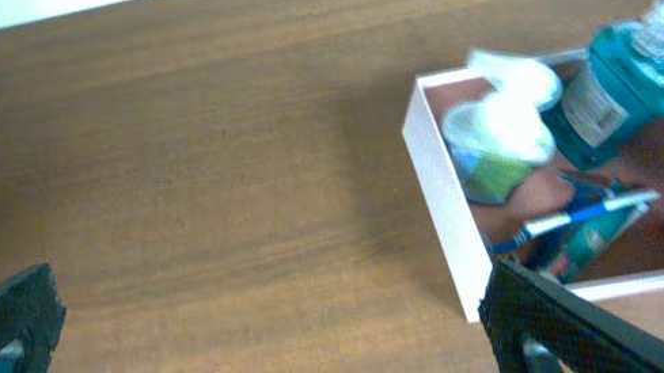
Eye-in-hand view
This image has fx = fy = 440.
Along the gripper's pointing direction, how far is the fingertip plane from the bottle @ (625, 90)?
Something like 10in.
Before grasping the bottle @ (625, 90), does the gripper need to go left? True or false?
false
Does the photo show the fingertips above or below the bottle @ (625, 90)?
The fingertips appear below the bottle @ (625, 90) in the photo.
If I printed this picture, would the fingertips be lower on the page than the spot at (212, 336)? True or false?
False.
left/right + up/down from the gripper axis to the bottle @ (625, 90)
You'd move 11in to the right and 2in down.
